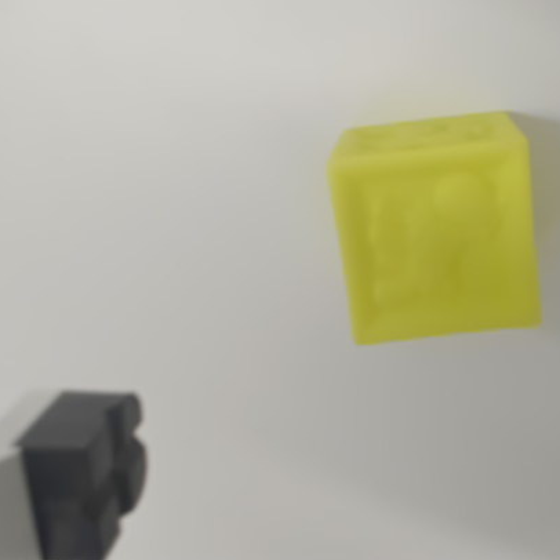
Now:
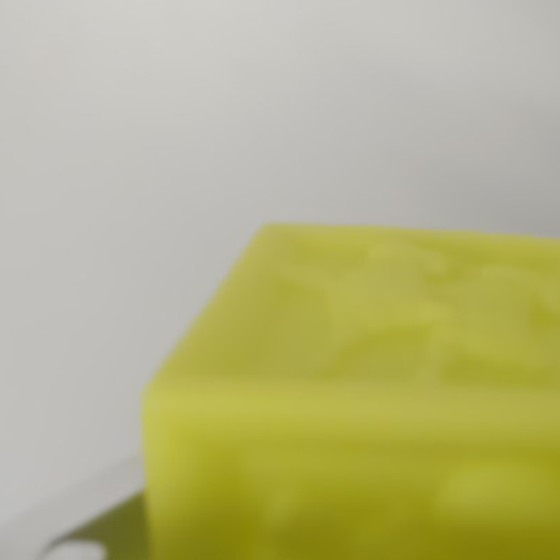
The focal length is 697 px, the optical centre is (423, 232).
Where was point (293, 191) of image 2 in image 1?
[277, 249]
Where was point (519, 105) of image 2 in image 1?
[544, 91]
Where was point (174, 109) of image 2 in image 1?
[112, 175]
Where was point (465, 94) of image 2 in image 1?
[472, 90]
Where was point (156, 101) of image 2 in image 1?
[88, 169]
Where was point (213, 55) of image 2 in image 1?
[146, 99]
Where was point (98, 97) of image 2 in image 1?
[17, 176]
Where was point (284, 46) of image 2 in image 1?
[233, 71]
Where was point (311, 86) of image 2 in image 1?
[275, 115]
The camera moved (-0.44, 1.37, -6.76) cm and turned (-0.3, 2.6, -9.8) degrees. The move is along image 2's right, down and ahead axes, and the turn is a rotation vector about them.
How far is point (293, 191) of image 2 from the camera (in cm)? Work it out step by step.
In image 1: (277, 249)
Lens distortion: small
Corrected for the turn = (277, 249) rotated by (0.3, -2.6, 9.8) degrees = (243, 217)
Parallax in x = 243 − 293 = -50 px
Pixels from centre = 243 − 423 = -180 px
Depth = (focal length × move right − pixels from centre × move ahead) ÷ parallax = (697 × (-0.44) − (-180) × (-6.76)) ÷ (-50) = (-306.68 − 1216.8) ÷ (-50) = -1523.48 ÷ (-50) = 30.5 cm
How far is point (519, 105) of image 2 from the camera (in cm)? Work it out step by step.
In image 1: (544, 91)
Lens distortion: small
Corrected for the turn = (544, 91) rotated by (0.3, -2.6, 9.8) degrees = (534, 108)
Parallax in x = 534 − 519 = 15 px
Pixels from centre = 534 − 423 = 111 px
Depth = (focal length × move right − pixels from centre × move ahead) ÷ parallax = (697 × (-0.44) − 111 × (-6.76)) ÷ 15 = (-306.68 − (-750.36)) ÷ 15 = 443.68 ÷ 15 = 29.6 cm
